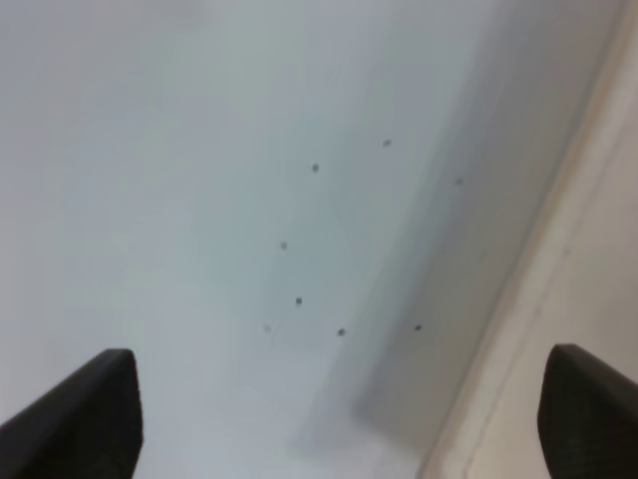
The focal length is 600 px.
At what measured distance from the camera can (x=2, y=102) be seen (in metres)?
0.21
